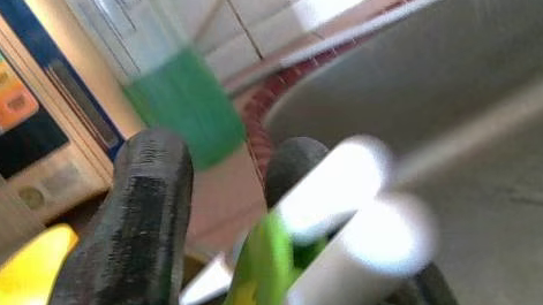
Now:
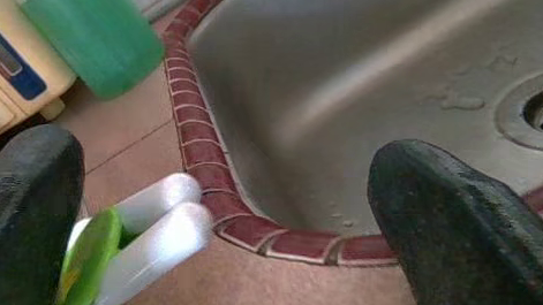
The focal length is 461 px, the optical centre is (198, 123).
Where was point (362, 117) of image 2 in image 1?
[428, 204]
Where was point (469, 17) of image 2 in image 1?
[535, 112]
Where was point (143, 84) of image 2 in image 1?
[227, 162]
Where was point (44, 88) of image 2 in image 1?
hidden
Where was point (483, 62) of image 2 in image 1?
out of view
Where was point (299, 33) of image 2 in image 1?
[366, 118]
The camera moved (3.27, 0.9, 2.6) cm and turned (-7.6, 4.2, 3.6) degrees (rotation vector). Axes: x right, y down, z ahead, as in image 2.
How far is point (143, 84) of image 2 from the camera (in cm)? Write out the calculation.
Match in image 1: (227, 162)
Lens distortion: small
Without the rotation = (227, 162) rotated by (7.6, -4.2, -3.6) degrees = (194, 100)
Shift in x = 194 - 143 = 51 px
Pixels from centre = 194 - 198 = -4 px
Depth = (focal length * move right - pixels from centre * move ahead) / shift = (461 * 3.27 - (-4) * 2.6) / 51 = (1507.47 - (-10.4)) / 51 = 1517.87 / 51 = 29.8 cm
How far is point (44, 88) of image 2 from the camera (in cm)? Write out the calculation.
Match in image 1: hidden, so can't triangulate
Depth by eye ≈ 30.7 cm
